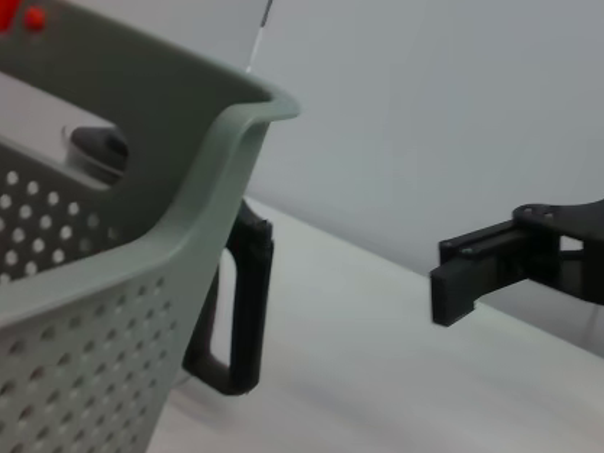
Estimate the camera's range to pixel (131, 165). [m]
0.334 m.
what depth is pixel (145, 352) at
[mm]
262 mm.
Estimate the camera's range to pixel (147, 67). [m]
0.327 m.
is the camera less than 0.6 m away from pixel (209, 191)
Yes.
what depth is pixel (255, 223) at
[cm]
43.7 cm.
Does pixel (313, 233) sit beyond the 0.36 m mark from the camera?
Yes.
